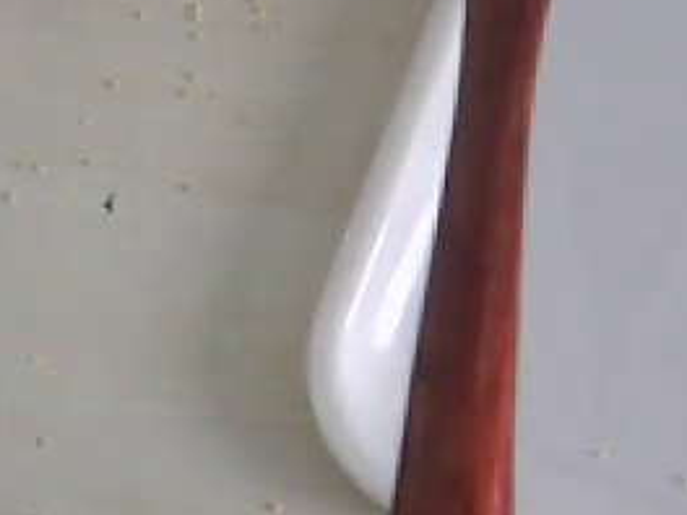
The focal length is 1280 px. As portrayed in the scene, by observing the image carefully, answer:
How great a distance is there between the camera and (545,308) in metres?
0.245

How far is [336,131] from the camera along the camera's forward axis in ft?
0.871

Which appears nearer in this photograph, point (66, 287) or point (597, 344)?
point (597, 344)

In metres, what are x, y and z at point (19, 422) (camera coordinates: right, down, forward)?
(-0.065, 0.033, 0.264)

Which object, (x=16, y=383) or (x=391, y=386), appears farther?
(x=16, y=383)

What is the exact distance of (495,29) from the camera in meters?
0.118

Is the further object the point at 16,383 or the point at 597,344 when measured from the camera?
the point at 16,383

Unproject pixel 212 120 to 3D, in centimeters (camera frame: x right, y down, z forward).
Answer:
(-2.7, -2.8, 27.3)

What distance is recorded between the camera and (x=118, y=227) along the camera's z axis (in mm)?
271

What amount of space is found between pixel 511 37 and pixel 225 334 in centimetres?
15.0

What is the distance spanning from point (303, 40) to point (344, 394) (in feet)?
0.257

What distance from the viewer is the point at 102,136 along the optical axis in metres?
0.278

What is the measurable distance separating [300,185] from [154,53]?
4.6 centimetres

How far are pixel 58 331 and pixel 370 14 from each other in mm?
92

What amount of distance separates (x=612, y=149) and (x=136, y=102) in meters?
0.101

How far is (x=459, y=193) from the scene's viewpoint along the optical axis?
11.3cm

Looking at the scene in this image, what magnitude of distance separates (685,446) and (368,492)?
0.059 meters

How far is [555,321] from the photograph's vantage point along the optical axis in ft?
0.798

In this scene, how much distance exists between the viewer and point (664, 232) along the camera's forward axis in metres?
0.243

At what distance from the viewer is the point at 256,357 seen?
25.6cm

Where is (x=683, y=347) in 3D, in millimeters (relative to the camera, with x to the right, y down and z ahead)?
(64, 17, 236)
